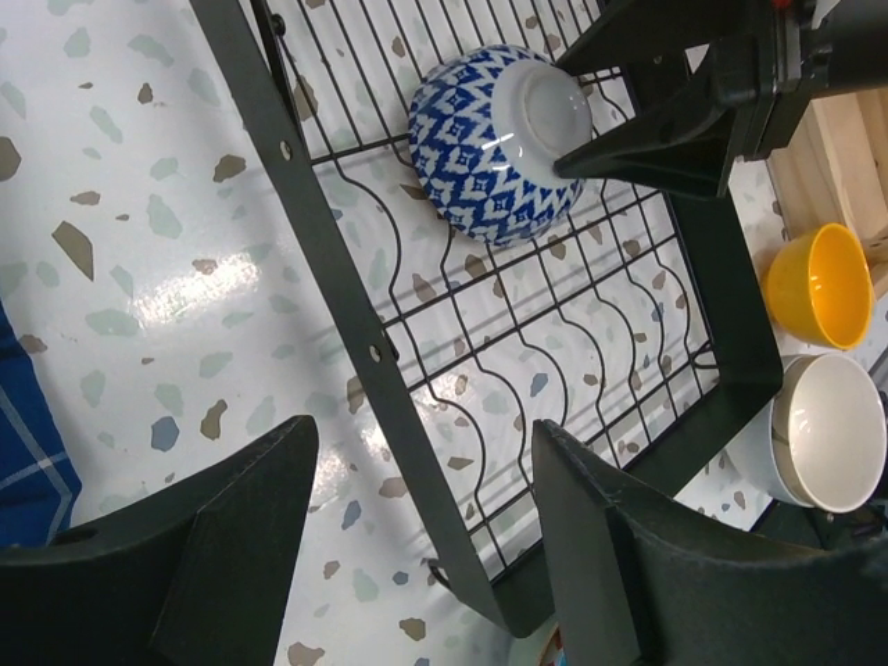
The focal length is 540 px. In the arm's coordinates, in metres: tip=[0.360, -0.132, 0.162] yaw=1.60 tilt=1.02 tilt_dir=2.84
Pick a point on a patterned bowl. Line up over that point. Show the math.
Patterned bowl: pixel (497, 114)
Where the gripper would land: (294, 408)
Gap right in the image ≈ 0.077 m
Gap up in the image ≈ 0.147 m
Image right, in the arm's axes = (cos(yaw), sin(yaw)) = (cos(1.60), sin(1.60)) = (-0.029, 1.000)
Image up, in the arm's axes = (-sin(yaw), cos(yaw)) = (-1.000, -0.029)
Move = gap right × image right + gap up × image up = 0.077 × (-0.029, 1.000) + 0.147 × (-1.000, -0.029) = (-0.149, 0.073) m
Goal = tip + move = (0.360, -0.132) + (-0.149, 0.073) = (0.211, -0.059) m
Distance to move = √((-0.149)² + 0.073²) = 0.166 m
Lined up already (within 0.02 m)? 0.166 ≥ 0.02, so no
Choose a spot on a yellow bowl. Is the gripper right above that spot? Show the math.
Yellow bowl: pixel (806, 290)
Where the gripper would land: (294, 408)
Gap right in the image ≈ 0.404 m
Gap up in the image ≈ 0.093 m
Image right, in the arm's axes = (cos(yaw), sin(yaw)) = (cos(1.60), sin(1.60)) = (-0.029, 1.000)
Image up, in the arm's axes = (-sin(yaw), cos(yaw)) = (-1.000, -0.029)
Move = gap right × image right + gap up × image up = 0.404 × (-0.029, 1.000) + 0.093 × (-1.000, -0.029) = (-0.105, 0.401) m
Goal = tip + move = (0.360, -0.132) + (-0.105, 0.401) = (0.255, 0.269) m
Distance to move = √((-0.105)² + 0.401²) = 0.415 m
Lined up (within 0.02 m)? 0.415 ≥ 0.02, so no
